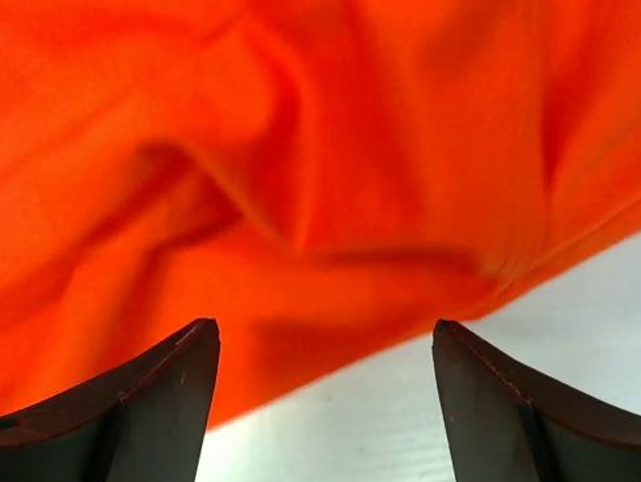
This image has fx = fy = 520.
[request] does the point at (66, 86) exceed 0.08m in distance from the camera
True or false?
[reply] True
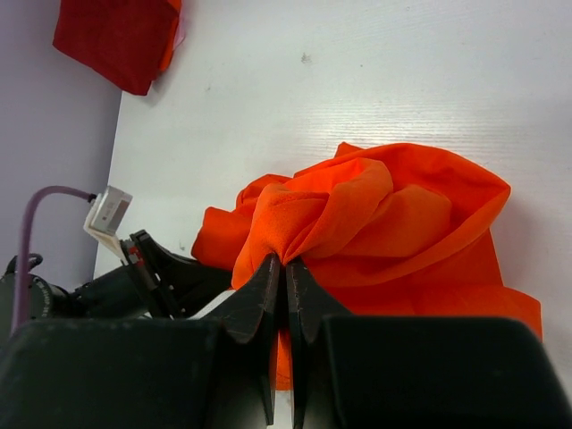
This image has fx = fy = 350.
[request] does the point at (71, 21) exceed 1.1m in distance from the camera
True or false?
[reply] False
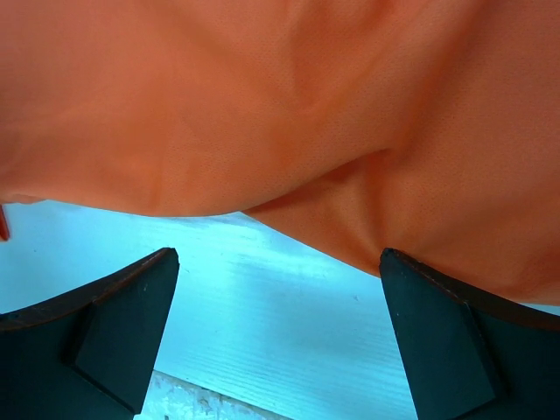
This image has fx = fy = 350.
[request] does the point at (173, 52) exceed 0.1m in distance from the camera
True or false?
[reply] True
